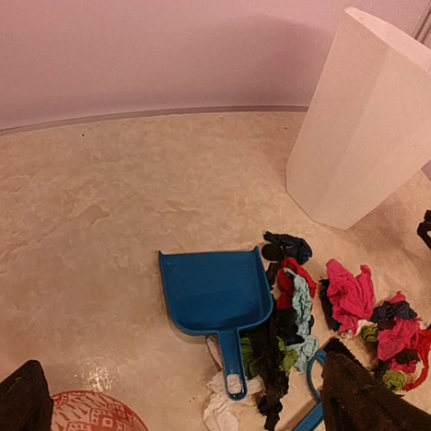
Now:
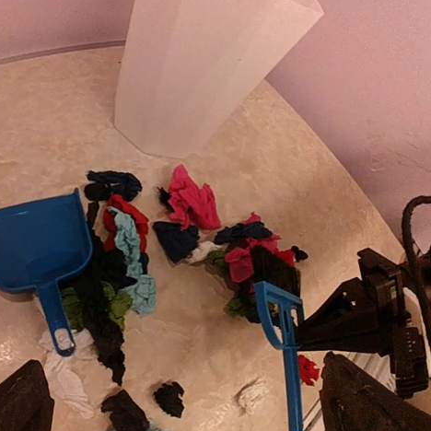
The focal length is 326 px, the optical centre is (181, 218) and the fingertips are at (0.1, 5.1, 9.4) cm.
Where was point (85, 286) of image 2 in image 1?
[260, 338]
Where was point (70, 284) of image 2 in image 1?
[246, 334]
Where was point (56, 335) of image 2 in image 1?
[228, 379]
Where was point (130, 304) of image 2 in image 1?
[296, 360]
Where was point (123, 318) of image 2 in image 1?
[289, 372]
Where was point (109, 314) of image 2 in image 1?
[279, 367]
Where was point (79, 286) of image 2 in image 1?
[255, 338]
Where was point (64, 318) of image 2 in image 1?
[241, 364]
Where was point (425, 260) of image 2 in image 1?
out of view
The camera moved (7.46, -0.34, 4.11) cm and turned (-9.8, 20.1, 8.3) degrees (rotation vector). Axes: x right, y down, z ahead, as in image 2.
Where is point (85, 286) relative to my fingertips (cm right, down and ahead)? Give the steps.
In image 1: (260, 338)
Lens distortion: too large to triangulate
Depth by eye ≈ 31.5 cm
Right of the camera ≈ -9.7 cm
Down from the camera ≈ 6.9 cm
Offset = (right, down, depth) - fingertips = (-9.7, 6.9, 31.5) - (0.1, 5.1, 9.4) = (-9.8, 1.8, 22.1) cm
If I closed now, would that point be between the fingertips? no
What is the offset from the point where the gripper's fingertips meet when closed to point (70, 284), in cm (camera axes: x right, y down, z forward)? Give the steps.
In image 1: (246, 334)
Lens distortion: too large to triangulate
Depth by eye ≈ 31.4 cm
Right of the camera ≈ -11.3 cm
Down from the camera ≈ 6.6 cm
Offset = (right, down, depth) - fingertips = (-11.3, 6.6, 31.4) - (0.1, 5.1, 9.4) = (-11.4, 1.5, 22.0) cm
If I closed now, would that point be between the fingertips? no
